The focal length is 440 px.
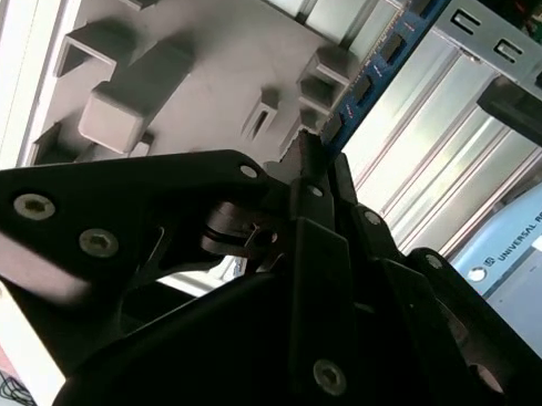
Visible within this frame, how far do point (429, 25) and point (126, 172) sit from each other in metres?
0.102

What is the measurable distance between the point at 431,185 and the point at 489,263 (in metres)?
0.091

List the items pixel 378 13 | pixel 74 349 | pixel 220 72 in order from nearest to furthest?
pixel 74 349 → pixel 378 13 → pixel 220 72

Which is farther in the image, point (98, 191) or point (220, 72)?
point (220, 72)

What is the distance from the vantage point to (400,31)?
0.144 meters

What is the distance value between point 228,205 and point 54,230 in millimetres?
44

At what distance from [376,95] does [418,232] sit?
30.6 centimetres

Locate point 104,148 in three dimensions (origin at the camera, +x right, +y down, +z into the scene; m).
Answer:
(-0.144, -0.047, 0.385)

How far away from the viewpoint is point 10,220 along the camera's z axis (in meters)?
0.073

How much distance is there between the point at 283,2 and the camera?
0.319 meters

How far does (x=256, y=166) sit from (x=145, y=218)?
0.133 feet

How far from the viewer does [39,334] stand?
0.227ft

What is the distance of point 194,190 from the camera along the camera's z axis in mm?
102

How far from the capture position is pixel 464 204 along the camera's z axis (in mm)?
404

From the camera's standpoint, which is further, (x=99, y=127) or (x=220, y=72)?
(x=220, y=72)

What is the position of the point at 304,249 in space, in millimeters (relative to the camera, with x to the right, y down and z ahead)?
(7, 10, 93)

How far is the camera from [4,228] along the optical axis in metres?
0.072

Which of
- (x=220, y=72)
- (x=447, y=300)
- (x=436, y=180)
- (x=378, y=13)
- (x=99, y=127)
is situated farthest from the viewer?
(x=436, y=180)

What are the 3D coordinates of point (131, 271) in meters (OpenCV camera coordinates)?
(-0.024, 0.012, 0.076)

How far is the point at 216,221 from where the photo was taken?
0.370ft

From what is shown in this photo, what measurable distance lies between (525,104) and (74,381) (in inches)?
8.76

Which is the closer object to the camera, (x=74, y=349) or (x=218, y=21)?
(x=74, y=349)

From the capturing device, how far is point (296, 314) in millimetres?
75
